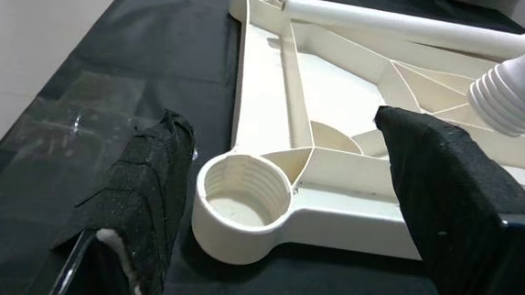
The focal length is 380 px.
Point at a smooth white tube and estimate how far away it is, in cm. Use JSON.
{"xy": [477, 36], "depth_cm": 44.4}
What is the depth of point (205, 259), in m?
0.198
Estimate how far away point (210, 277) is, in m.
0.191
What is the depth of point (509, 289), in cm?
6.1
